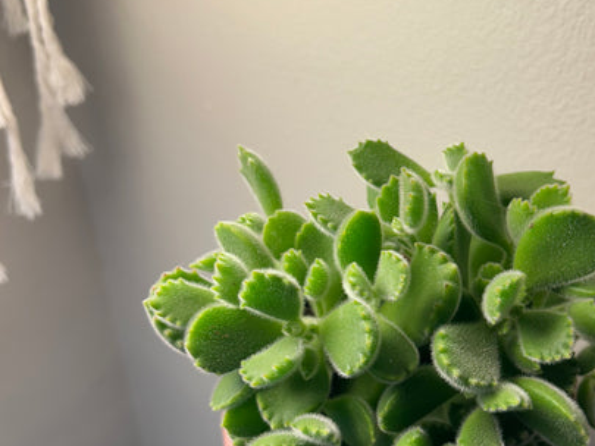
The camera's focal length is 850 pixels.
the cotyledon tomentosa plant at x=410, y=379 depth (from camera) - 25 centimetres
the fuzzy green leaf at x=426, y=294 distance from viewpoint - 24 centimetres
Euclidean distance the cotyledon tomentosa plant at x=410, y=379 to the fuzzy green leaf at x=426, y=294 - 3 centimetres
